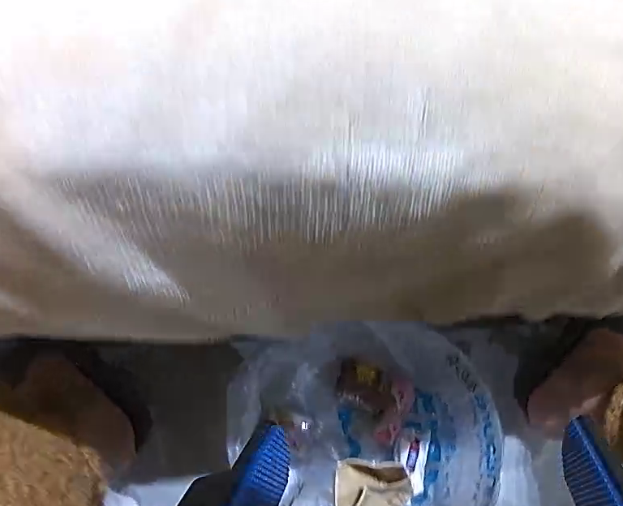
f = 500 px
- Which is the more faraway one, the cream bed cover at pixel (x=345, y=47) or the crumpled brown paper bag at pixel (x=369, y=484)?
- The crumpled brown paper bag is further.
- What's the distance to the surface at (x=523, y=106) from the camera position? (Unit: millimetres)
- Close to 134 millimetres.
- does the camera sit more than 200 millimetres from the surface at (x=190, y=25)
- No
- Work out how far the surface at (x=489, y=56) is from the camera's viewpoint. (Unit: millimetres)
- About 134 millimetres from the camera.
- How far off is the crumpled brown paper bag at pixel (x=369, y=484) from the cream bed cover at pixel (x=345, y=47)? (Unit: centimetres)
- About 42.7 centimetres apart.
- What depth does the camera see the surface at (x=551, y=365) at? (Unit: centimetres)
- 53.3 centimetres.
